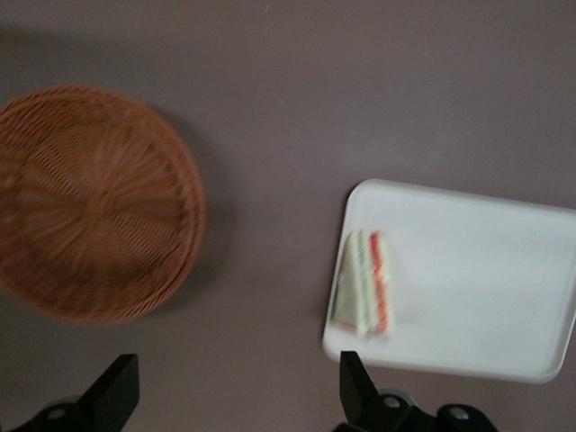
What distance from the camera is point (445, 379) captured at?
53.4 centimetres

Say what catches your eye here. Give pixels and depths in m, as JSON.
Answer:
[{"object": "sandwich", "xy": [364, 283], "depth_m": 0.478}, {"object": "round reddish-brown wicker basket", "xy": [91, 199], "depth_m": 0.466}, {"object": "cream tray", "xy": [486, 271], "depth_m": 0.516}]

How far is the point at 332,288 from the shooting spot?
50.6 cm

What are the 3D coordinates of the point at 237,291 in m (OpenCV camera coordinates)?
(-0.077, 0.101, 0.501)

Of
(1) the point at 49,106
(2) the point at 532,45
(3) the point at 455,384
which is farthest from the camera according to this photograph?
(3) the point at 455,384

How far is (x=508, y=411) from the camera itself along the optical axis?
1.790ft

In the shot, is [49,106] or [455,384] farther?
[455,384]

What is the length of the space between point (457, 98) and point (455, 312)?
31.1 cm

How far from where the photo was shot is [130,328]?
1.637 ft

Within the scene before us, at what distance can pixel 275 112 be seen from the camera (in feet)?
1.552

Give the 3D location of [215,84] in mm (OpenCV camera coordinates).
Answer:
(-100, -182, 464)

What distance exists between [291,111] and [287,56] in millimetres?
72

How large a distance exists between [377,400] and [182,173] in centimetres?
39.6

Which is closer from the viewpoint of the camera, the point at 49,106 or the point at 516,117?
the point at 49,106

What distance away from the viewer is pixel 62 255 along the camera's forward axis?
1.547ft

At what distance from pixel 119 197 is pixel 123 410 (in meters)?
0.391

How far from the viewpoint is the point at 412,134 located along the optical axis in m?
0.486

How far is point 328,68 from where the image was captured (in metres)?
0.470
